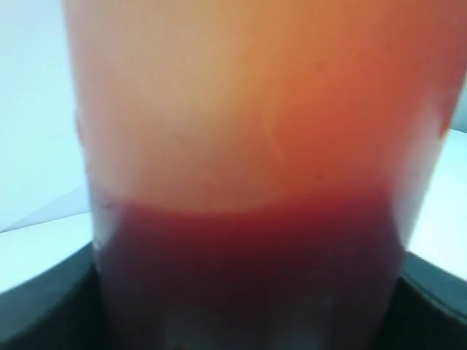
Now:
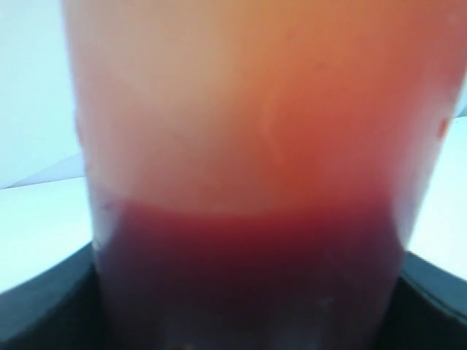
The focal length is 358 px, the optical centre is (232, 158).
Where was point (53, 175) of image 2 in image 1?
[38, 219]
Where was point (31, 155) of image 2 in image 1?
[17, 203]
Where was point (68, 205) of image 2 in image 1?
[53, 246]
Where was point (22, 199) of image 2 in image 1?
[11, 243]
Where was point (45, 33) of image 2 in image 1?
[27, 99]
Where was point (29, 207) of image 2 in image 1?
[18, 250]
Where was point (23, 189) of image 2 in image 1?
[11, 233]
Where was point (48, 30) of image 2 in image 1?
[30, 96]
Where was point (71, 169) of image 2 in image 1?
[53, 212]
